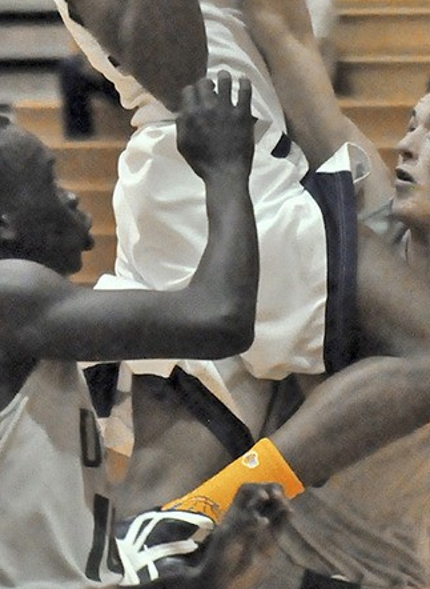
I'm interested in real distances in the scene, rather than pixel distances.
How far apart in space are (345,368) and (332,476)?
0.75ft

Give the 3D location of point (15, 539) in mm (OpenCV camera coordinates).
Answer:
(-262, 321, 5185)

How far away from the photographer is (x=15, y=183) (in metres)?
5.36

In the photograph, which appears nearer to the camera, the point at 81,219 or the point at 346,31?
the point at 81,219

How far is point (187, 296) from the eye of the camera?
16.8 ft

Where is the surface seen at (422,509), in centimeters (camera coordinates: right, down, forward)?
(35, 37, 674)

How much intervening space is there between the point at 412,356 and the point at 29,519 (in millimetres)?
1032

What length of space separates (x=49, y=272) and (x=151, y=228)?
1042 millimetres

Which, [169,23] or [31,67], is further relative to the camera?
[31,67]

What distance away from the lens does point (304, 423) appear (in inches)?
238

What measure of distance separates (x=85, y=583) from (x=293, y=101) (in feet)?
4.57

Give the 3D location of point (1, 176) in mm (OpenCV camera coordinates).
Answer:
(-289, -160, 5347)

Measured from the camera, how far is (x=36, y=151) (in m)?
5.43

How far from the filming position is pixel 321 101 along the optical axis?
6395 millimetres

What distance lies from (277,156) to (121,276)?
0.32 m

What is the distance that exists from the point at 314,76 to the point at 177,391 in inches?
21.8

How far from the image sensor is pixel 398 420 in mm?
6007

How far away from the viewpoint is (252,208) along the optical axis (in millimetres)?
5259

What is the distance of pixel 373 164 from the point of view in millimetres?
6605

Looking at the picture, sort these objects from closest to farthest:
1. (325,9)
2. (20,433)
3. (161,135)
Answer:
1. (20,433)
2. (161,135)
3. (325,9)

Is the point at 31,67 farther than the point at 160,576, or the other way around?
the point at 31,67

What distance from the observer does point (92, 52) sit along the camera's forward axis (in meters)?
6.42

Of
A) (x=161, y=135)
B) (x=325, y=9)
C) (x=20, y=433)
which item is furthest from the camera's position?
(x=325, y=9)
